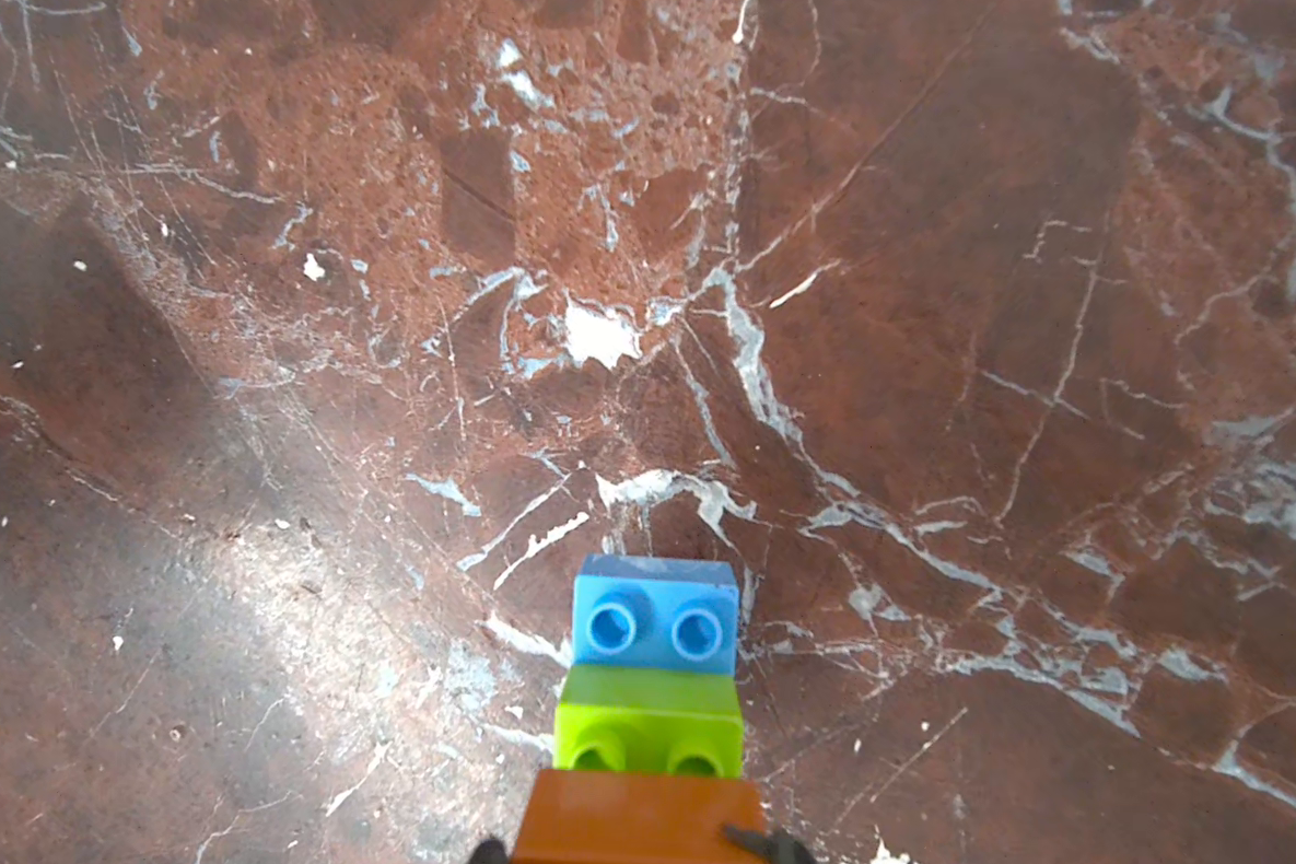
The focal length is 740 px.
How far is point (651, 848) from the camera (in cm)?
8.9
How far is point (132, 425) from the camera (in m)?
0.204
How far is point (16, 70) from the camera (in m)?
0.197
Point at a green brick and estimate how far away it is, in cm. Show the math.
Location: (639, 721)
Endpoints: (555, 715), (743, 725)
Span in the image = sqrt((743 - 555)^2 + (725 - 715)^2) = 188 px
Real span: about 3.2 cm
Distance = focal length * real span / span in the image = 740 * 3.2 / 188 = 12.6 cm
